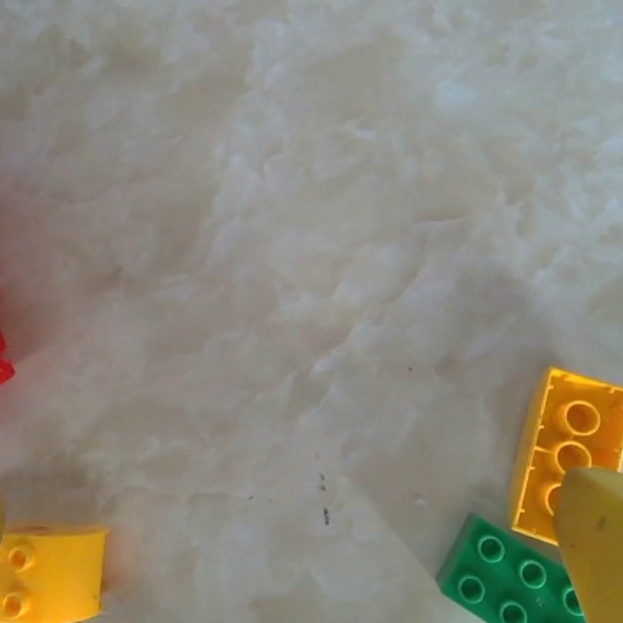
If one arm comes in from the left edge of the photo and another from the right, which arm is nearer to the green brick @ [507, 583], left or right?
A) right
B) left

A

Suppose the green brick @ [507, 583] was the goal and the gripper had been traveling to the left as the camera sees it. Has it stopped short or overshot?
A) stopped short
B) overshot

B

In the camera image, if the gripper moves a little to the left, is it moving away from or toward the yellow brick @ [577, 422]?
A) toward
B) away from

B

